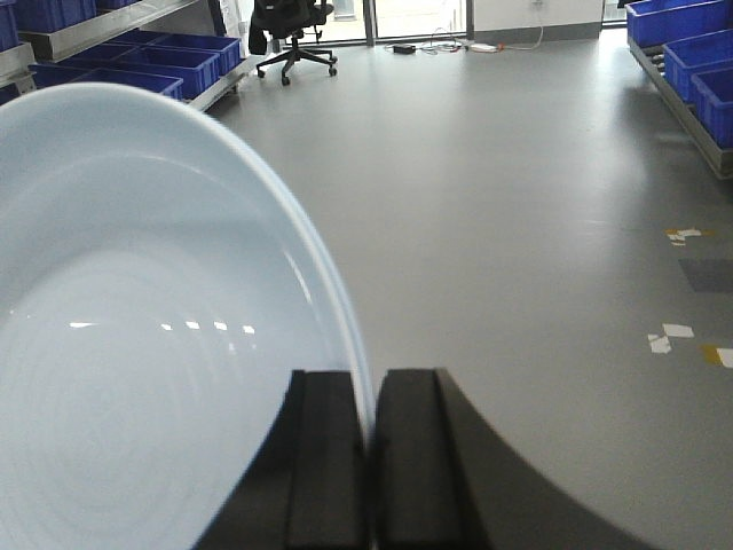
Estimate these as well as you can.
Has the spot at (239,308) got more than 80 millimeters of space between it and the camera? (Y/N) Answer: Y
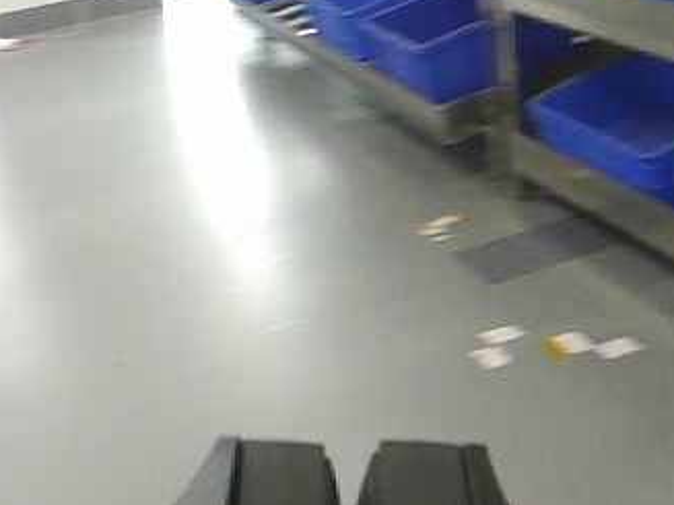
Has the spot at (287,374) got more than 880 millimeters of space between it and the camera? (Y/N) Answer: Y
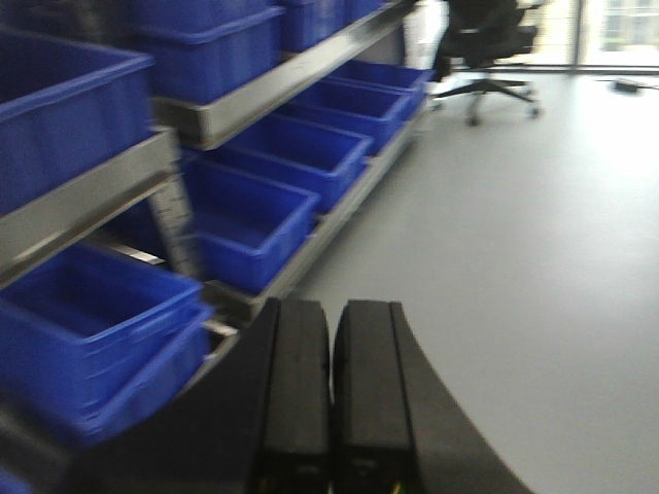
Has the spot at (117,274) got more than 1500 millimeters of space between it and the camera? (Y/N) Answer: N
